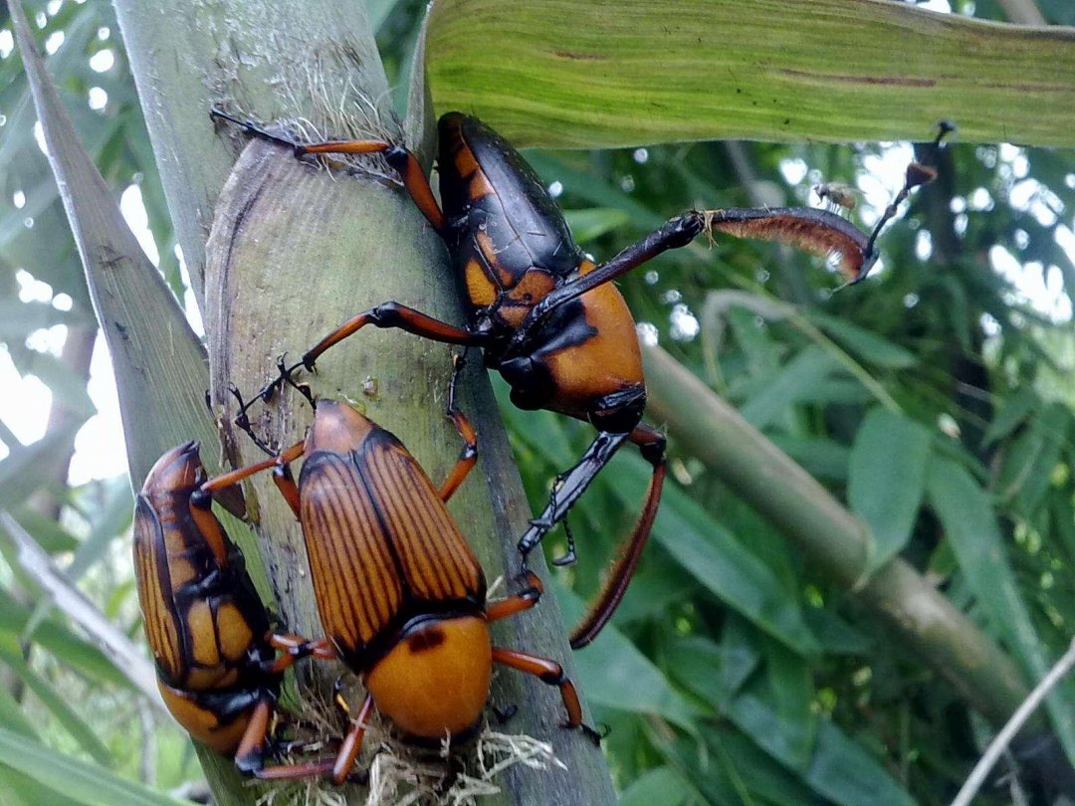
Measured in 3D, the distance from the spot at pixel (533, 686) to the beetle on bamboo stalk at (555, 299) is 41 millimeters.
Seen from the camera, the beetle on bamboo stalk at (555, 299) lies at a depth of 127 millimeters.
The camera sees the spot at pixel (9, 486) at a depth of 143 millimeters.
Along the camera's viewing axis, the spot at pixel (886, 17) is 101 millimeters out.
